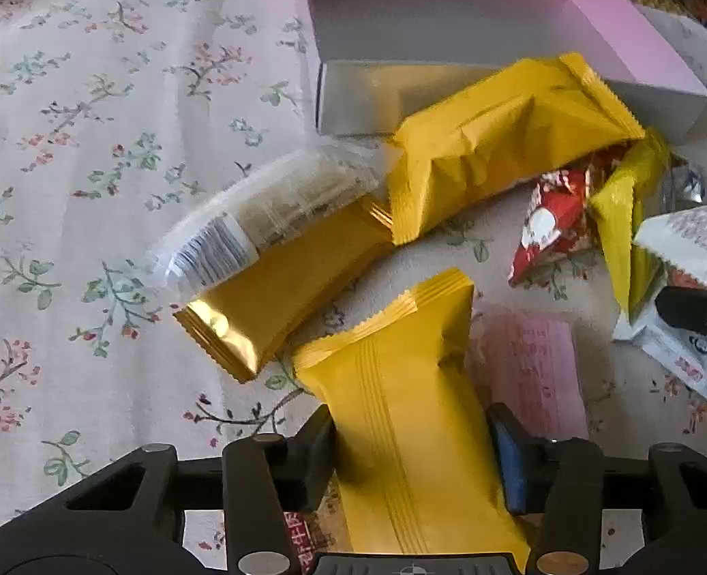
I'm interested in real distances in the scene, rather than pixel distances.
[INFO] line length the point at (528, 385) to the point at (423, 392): 5.4 cm
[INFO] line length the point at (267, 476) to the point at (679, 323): 15.7 cm
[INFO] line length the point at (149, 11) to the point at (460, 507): 36.3 cm
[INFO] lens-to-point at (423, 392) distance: 13.3 cm
